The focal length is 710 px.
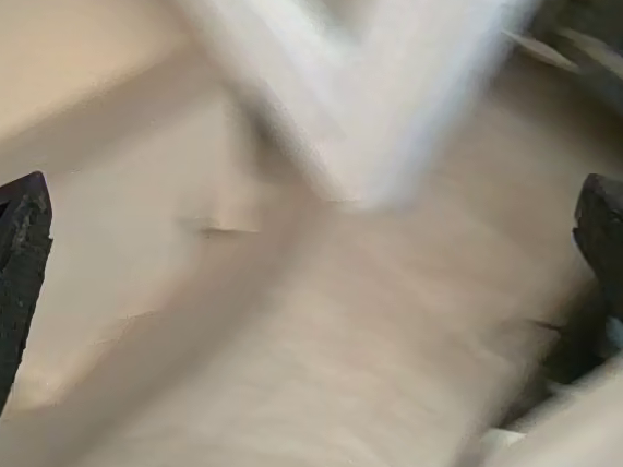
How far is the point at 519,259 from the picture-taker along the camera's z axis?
1738mm

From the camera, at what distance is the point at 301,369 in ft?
4.62

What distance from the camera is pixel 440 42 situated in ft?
1.10

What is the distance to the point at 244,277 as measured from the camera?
1177mm

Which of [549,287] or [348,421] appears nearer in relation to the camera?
[348,421]

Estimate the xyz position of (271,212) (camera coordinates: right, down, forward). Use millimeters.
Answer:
(-64, -34, 1094)

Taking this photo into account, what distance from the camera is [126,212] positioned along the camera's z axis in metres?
0.82

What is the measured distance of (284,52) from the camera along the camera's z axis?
16.67 inches

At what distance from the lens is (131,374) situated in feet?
3.41

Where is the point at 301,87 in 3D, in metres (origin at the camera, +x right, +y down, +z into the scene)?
(-0.006, -0.086, 0.419)

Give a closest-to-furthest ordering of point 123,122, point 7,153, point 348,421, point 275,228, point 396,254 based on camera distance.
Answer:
point 7,153 → point 123,122 → point 275,228 → point 348,421 → point 396,254

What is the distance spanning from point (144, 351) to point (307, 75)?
27.45 inches

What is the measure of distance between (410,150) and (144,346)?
2.268 ft

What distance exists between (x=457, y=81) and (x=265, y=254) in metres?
0.83

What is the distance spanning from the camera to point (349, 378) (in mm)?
1431

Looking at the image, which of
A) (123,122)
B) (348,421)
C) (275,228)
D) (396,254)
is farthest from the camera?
(396,254)

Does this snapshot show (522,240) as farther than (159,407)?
Yes

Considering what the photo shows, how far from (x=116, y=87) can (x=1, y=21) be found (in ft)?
0.31

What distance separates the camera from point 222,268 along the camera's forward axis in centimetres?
104.0

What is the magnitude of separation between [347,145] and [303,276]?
3.697ft

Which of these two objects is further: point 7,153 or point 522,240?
point 522,240

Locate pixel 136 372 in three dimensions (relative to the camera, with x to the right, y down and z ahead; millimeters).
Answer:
(-263, 207, 1051)

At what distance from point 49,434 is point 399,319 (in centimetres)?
82.5
